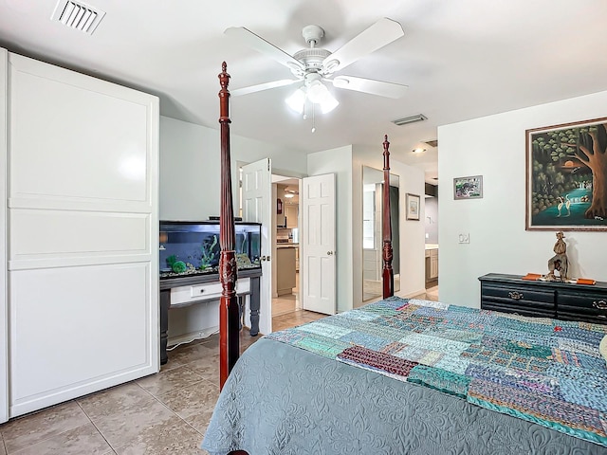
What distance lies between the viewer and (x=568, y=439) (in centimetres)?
87

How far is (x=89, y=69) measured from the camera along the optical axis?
250 cm

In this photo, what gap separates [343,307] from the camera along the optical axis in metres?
4.74

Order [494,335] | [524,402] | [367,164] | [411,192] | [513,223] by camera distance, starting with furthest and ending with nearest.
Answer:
[411,192] > [367,164] > [513,223] > [494,335] > [524,402]

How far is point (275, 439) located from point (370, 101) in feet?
8.99

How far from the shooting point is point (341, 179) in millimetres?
4785

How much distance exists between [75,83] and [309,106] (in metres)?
1.86

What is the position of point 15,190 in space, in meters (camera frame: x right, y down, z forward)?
(-1.87, -0.24, 2.17)

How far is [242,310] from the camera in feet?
13.6

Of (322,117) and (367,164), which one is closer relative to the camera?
(322,117)

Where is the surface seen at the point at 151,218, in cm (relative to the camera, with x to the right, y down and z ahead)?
(-128, -8, 281)

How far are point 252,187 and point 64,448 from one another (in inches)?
115

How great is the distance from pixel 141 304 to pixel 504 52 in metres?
3.24

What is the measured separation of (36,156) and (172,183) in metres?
1.39

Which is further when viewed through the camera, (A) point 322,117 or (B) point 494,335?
(A) point 322,117

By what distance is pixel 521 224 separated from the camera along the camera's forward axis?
3.27 metres

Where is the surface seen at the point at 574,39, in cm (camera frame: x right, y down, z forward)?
(167, -116, 206)

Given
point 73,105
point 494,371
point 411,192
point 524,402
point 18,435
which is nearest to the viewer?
point 524,402

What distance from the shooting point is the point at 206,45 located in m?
2.13

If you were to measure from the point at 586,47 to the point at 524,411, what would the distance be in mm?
2388

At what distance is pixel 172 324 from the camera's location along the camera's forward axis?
11.8 ft

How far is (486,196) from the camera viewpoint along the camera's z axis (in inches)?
137

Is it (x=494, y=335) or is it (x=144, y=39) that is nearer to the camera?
(x=494, y=335)
